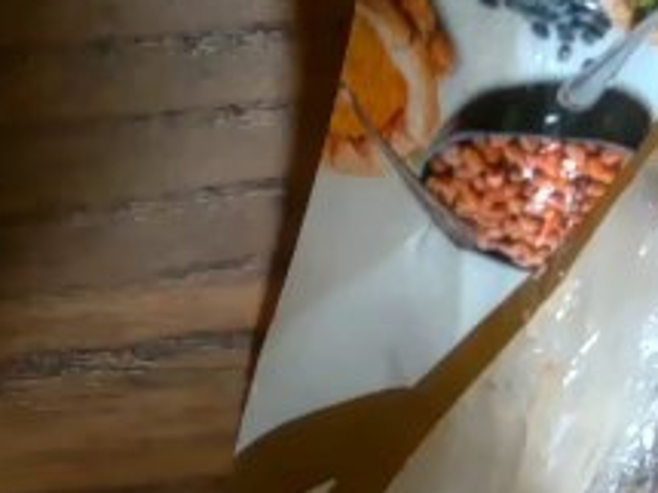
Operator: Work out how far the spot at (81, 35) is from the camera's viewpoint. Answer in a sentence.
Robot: The depth is 7.3cm.
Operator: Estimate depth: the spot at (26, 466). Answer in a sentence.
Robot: I'd say 8.1cm.
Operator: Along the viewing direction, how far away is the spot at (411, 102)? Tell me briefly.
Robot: Approximately 7.9cm.
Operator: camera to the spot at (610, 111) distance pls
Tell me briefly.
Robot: Looks like 8.1cm.
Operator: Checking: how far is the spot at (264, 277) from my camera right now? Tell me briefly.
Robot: Approximately 8.3cm.
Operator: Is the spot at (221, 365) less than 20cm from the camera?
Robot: Yes.
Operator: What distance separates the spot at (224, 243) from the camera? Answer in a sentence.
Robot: Its depth is about 8.1cm.
